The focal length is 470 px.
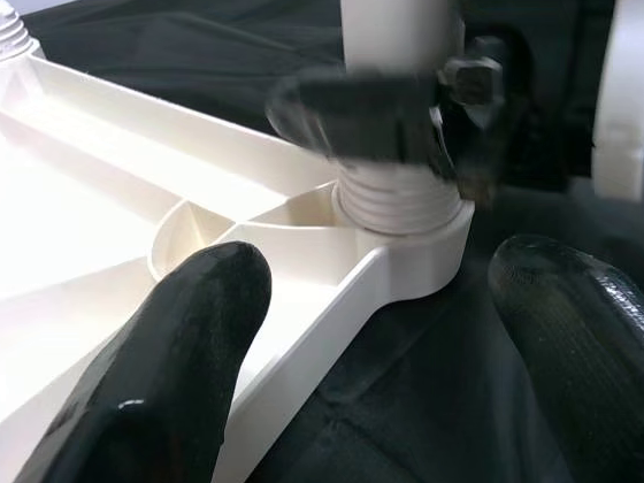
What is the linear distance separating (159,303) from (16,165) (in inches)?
10.38

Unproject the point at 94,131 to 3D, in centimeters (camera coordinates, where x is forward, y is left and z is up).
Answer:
(28.5, 13.7, 6.7)

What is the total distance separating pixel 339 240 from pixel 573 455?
109mm

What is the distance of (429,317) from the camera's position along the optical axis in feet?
0.580

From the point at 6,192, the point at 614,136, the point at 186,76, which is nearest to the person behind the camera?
the point at 614,136

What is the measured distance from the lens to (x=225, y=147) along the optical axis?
0.737ft

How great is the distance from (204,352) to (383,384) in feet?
0.343

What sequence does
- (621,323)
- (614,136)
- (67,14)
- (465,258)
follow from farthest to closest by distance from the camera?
(67,14), (465,258), (614,136), (621,323)

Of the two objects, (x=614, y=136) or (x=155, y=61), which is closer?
(x=614, y=136)

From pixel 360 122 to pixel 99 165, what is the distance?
16.2 cm

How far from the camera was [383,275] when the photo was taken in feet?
0.542

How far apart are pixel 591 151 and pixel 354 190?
2.89 inches

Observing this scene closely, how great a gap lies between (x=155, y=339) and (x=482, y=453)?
0.115 meters

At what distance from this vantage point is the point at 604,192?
0.100 metres

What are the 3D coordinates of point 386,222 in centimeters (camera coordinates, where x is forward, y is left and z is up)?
(15.4, -2.1, 0.6)

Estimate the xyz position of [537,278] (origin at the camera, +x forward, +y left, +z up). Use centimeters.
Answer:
(7.9, -3.7, -0.6)

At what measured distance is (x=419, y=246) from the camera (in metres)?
0.159

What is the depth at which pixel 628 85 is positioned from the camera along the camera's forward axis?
8.3 cm

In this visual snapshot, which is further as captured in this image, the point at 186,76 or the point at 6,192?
the point at 186,76

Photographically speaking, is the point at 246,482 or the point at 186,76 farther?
the point at 186,76

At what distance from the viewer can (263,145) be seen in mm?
203

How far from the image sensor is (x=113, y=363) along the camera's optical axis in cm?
6.3

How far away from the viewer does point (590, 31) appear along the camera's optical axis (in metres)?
0.087
